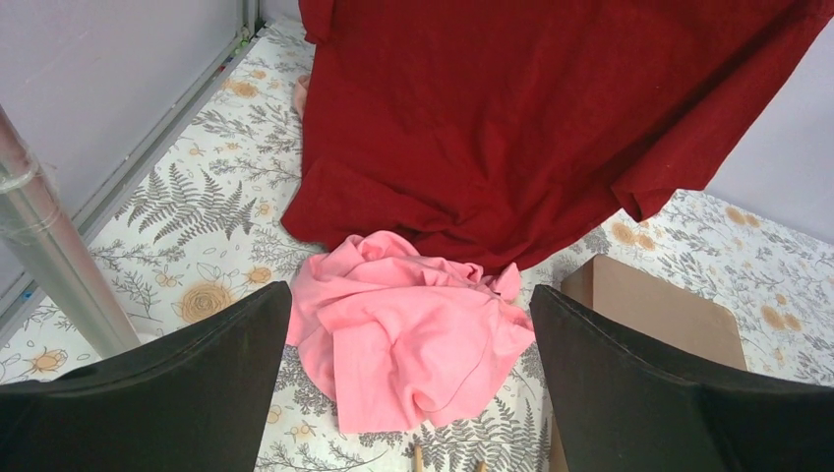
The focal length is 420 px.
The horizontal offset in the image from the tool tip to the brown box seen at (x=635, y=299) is 24.3 centimetres right.
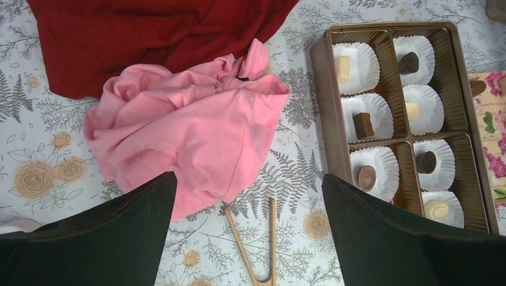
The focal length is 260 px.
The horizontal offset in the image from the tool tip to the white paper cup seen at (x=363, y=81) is 16.1 centimetres right.
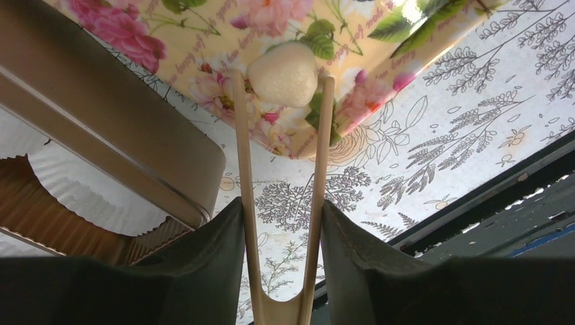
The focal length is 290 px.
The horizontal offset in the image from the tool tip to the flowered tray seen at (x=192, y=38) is 4.2 centimetres left.
